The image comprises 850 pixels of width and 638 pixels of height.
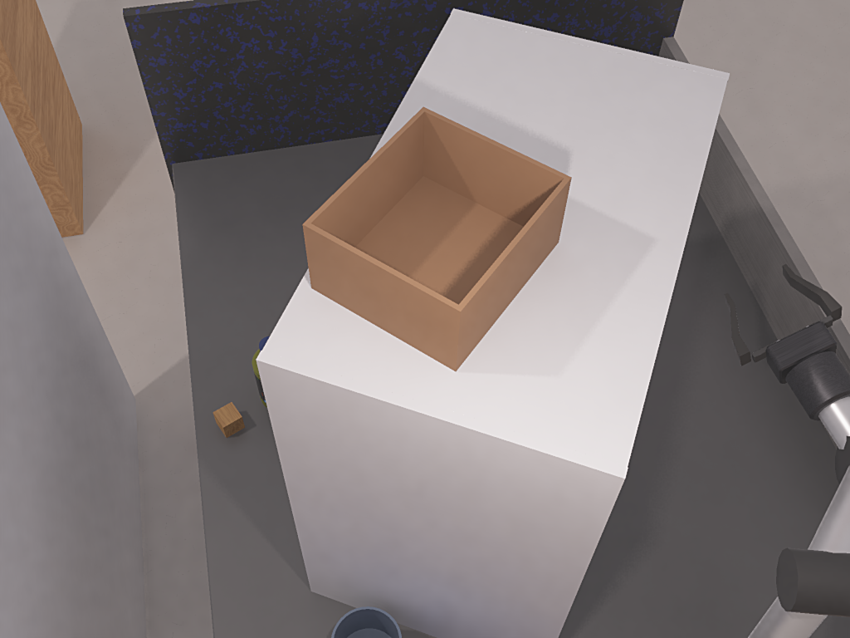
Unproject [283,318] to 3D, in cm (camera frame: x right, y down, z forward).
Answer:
(-12.2, 0.0, 80.8)

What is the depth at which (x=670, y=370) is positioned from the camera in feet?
4.728

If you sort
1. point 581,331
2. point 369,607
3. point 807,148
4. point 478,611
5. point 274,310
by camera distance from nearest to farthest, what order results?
point 581,331
point 478,611
point 369,607
point 274,310
point 807,148

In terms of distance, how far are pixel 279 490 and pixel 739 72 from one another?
7.762ft

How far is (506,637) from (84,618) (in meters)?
0.768

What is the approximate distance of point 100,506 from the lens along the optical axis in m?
1.740

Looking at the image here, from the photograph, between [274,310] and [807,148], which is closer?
[274,310]

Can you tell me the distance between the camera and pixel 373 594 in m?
1.151

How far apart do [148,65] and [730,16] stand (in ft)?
7.752

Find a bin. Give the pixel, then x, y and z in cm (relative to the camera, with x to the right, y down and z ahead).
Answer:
(436,235), at (1.0, -7.7, 86.2)

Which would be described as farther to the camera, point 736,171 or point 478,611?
point 736,171

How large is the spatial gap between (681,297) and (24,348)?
103.9cm

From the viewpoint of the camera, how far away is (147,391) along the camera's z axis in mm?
2302

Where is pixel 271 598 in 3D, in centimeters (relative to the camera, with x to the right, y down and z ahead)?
(-20.1, 36.6, 122.3)

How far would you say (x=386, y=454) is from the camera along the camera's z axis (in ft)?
2.742

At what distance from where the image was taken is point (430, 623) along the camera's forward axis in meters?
1.161

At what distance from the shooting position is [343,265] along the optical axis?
0.766 meters

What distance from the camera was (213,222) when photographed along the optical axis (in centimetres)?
160.4
